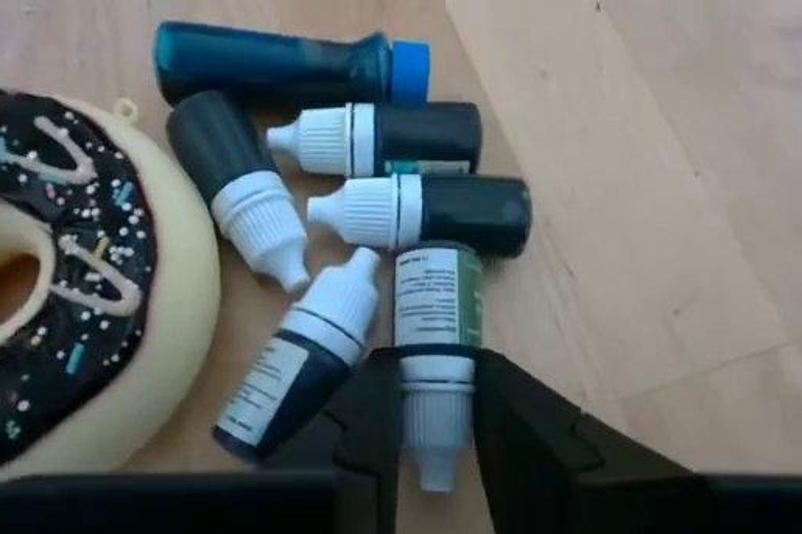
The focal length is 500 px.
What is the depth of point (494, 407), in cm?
8.2
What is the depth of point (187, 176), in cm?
11.4
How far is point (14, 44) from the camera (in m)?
0.139
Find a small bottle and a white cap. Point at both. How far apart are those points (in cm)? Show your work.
Small bottle: pixel (313, 349), depth ≈ 9.9 cm
White cap: pixel (254, 212), depth ≈ 10.9 cm
Gap across the image ≈ 3.2 cm
Depth gap = 10.9 - 9.9 = 1.0 cm
Total distance = √(gap across the image² + depth gap²) = √(3.2² + 1.0²) = 3.4 cm
